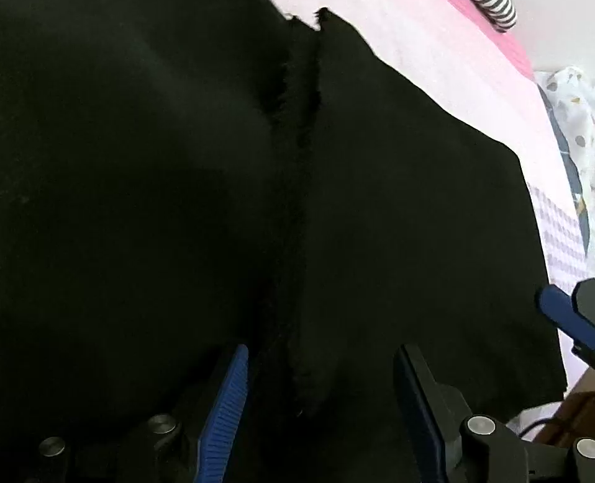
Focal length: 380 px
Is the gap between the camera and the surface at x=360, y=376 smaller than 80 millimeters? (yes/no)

no

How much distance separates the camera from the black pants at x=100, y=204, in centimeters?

10.0 centimeters

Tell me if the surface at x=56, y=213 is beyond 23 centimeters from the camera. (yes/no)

no

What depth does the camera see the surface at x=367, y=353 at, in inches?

5.8 inches

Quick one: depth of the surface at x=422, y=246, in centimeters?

18.3 centimeters

